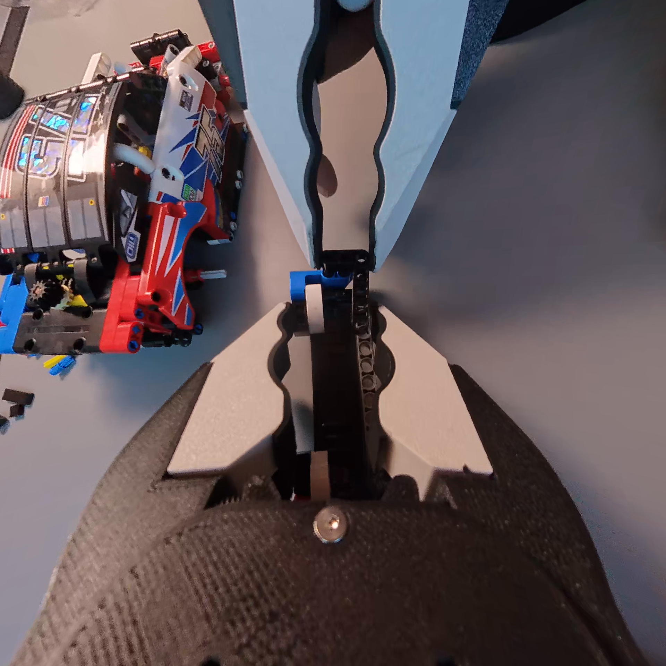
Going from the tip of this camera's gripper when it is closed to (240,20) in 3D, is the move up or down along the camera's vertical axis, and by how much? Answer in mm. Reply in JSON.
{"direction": "up", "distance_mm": 81}

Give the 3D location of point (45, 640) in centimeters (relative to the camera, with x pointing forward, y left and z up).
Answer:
(4.1, 4.2, -4.5)

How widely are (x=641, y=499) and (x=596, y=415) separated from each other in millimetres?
34

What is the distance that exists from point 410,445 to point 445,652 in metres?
0.034

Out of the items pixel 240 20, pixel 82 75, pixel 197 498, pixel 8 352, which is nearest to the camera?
pixel 197 498

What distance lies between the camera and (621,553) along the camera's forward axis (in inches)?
4.41

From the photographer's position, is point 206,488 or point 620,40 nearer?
point 206,488

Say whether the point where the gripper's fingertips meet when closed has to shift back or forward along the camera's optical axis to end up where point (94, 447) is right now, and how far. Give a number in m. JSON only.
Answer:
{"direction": "forward", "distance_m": 0.023}

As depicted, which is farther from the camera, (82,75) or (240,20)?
(82,75)

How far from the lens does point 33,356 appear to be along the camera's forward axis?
0.204m

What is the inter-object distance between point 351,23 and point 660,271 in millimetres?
178

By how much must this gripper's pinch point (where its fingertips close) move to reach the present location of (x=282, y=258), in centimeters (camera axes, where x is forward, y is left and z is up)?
(2.5, 3.2, 3.3)

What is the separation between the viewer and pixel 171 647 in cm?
3.8

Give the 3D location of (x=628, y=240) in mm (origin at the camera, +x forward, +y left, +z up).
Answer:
(137, -145, 45)

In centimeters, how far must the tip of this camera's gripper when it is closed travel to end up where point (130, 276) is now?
10.3

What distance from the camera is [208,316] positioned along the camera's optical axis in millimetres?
180

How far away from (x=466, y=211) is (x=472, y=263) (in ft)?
0.106

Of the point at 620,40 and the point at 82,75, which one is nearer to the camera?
the point at 620,40

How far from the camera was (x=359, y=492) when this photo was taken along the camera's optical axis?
0.385 ft

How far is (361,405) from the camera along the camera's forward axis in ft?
0.416

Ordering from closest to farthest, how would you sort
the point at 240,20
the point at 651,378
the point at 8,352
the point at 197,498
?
the point at 197,498, the point at 240,20, the point at 651,378, the point at 8,352

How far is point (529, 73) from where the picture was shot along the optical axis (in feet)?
0.554

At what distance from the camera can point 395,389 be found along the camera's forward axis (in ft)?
0.276

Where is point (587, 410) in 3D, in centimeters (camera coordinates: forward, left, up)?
(12.5, -11.4, -3.5)

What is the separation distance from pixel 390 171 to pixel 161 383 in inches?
6.85

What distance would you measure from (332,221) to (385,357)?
0.111 m

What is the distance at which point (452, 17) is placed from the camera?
0.262 ft
